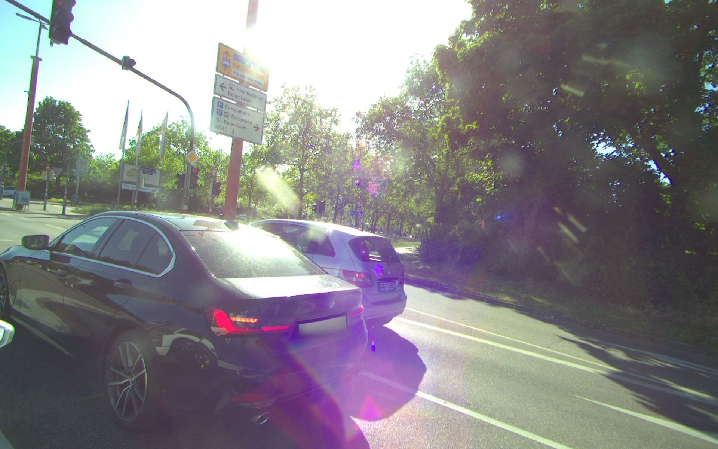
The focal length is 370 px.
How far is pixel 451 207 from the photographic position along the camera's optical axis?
105ft

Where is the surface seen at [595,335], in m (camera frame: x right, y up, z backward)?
(5.31, -2.20, -8.36)

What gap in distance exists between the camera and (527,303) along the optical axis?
1066 centimetres

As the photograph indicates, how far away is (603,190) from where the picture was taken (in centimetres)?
1494

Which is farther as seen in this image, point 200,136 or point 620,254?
point 200,136

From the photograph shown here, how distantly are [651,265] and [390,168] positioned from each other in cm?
2030

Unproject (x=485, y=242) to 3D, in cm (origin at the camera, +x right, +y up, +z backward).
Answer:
(540, -33, -1595)

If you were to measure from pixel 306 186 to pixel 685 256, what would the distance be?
1077 inches

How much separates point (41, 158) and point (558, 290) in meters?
63.6

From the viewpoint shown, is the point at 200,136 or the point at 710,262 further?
the point at 200,136

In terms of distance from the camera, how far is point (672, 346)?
8123mm

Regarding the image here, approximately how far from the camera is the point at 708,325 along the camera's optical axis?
31.6 feet

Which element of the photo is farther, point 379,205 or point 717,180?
point 379,205

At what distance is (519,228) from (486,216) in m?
1.50

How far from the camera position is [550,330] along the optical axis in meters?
8.27

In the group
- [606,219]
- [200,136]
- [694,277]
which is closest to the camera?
[694,277]

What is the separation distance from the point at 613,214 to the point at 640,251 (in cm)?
193

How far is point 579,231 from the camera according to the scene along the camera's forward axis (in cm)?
1442

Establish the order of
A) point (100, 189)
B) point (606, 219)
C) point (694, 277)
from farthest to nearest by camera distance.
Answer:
point (100, 189) → point (606, 219) → point (694, 277)

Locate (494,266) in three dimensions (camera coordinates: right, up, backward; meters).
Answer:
(5.29, -1.20, -14.56)

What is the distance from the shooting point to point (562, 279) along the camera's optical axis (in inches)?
486

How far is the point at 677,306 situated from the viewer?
34.4ft

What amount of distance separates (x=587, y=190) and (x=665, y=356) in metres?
9.38
